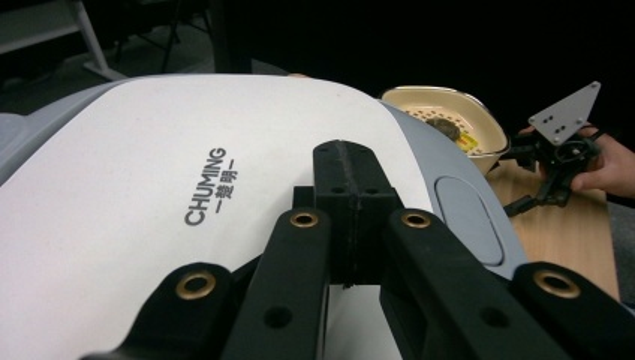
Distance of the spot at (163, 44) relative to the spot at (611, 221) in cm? ~256.8 cm.
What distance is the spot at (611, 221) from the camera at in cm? ~135.3 cm.
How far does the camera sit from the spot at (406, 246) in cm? ~6.7 cm.
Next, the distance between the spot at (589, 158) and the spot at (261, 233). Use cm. ~47.6 cm.
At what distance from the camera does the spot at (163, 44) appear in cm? ~208.7 cm.
